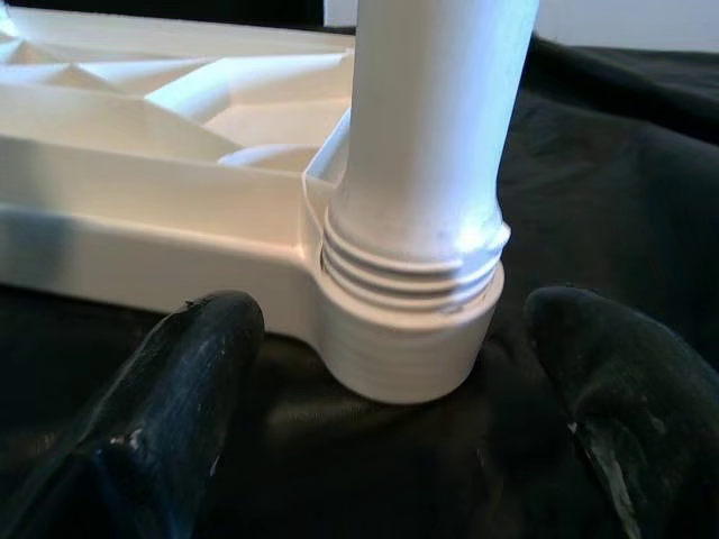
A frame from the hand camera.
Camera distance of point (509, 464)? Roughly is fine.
0.10 m.

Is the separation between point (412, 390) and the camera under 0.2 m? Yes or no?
Yes.

